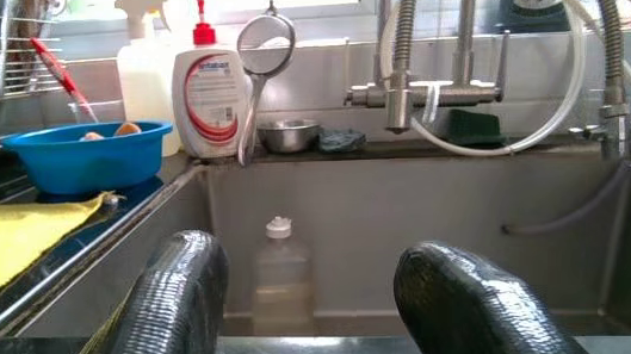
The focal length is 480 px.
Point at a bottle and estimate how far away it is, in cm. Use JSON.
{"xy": [284, 296], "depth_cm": 57.0}
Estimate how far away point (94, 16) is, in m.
0.694
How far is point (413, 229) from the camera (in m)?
0.599
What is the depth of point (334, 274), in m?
0.629
